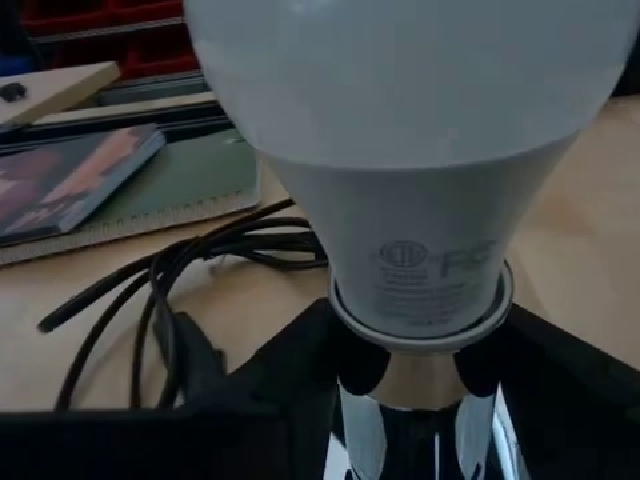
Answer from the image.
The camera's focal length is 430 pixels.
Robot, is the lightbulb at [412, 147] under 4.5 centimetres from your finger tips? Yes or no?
No
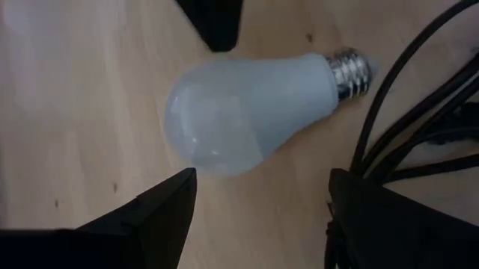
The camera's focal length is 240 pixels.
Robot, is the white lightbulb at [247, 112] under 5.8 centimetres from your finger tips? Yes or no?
Yes
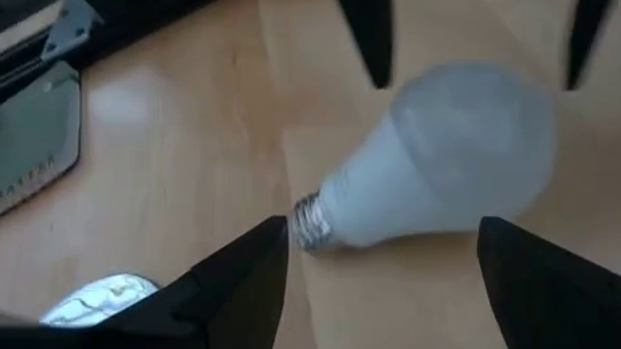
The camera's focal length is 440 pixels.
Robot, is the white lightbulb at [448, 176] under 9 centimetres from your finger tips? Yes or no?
Yes
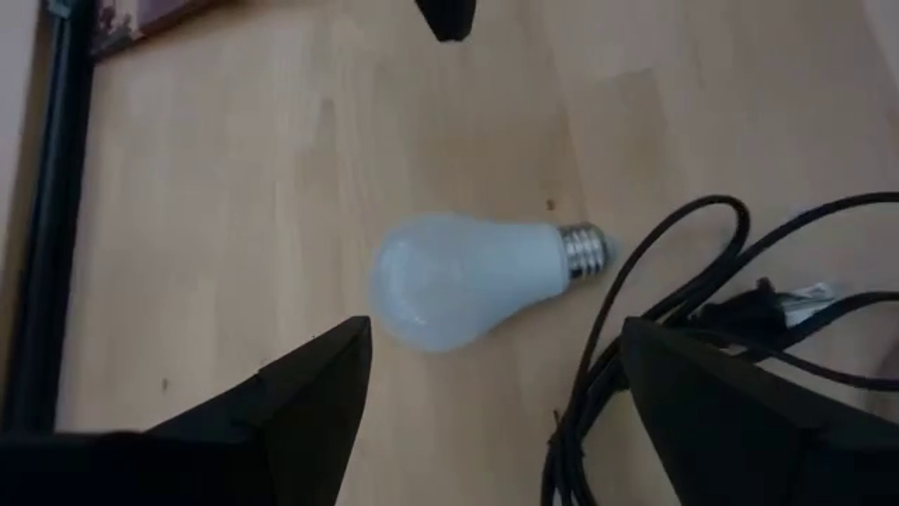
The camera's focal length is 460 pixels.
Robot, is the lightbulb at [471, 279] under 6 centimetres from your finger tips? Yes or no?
No
